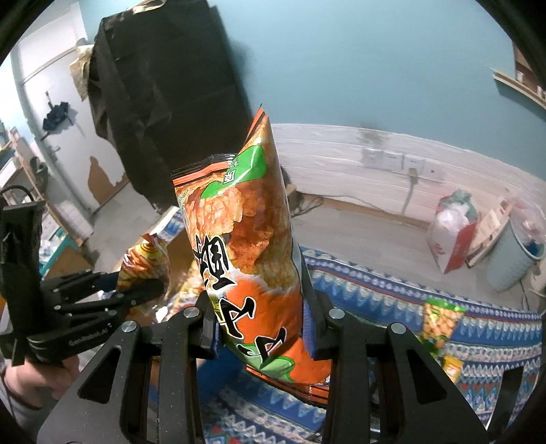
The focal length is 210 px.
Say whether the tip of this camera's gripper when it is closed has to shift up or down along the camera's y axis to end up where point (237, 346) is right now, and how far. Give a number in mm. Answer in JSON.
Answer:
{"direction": "down", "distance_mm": 19}

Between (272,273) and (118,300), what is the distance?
0.448 ft

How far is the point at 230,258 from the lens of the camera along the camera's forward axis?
75 mm

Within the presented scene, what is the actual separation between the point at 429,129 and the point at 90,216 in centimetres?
292.1

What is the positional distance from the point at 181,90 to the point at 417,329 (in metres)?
0.909

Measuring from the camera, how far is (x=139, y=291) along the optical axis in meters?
0.157

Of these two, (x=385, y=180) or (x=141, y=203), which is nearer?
(x=385, y=180)

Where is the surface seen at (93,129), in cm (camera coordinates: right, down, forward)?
(-192.3, -103.3, 161.5)

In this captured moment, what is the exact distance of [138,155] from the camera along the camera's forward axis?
0.691m

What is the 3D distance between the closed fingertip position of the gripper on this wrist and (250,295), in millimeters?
55

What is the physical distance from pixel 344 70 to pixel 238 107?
1.565 ft

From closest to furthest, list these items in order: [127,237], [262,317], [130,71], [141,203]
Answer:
1. [262,317]
2. [130,71]
3. [127,237]
4. [141,203]

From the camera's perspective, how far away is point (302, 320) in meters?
0.086

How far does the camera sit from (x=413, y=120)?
523 millimetres

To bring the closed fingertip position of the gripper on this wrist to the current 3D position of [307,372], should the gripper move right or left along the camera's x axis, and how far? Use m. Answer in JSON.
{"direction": "right", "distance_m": 0.020}

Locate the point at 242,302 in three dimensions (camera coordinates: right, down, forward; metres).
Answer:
(-0.008, 0.031, 0.075)

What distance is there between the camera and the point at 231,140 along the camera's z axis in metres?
0.857

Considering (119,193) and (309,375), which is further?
(119,193)

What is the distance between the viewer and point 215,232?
0.075 m

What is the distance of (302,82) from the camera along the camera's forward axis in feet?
2.190

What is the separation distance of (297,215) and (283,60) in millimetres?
717

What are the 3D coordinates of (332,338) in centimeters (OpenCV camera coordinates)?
(2.6, 4.3, 6.7)

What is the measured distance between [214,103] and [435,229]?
3.094ft

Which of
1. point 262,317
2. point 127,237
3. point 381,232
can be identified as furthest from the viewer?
point 127,237

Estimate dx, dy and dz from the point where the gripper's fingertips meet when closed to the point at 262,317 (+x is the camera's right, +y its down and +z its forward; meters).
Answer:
(-0.002, 0.002, -0.052)

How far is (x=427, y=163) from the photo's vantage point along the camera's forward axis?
0.582 m

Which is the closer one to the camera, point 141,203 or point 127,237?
point 127,237
